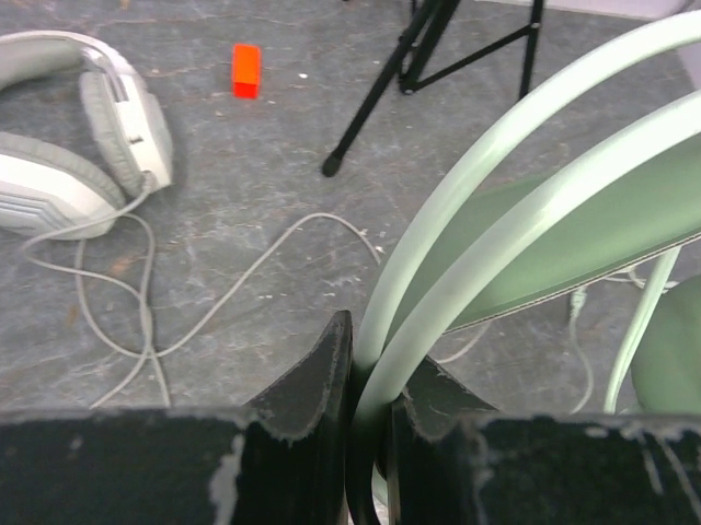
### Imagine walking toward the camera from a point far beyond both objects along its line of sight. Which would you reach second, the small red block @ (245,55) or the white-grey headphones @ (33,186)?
the white-grey headphones

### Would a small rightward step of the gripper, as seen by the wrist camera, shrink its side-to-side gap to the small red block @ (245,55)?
no

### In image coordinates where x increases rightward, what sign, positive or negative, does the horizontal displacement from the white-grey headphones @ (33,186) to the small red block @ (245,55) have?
positive

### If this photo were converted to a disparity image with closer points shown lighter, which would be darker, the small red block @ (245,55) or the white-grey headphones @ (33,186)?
the small red block

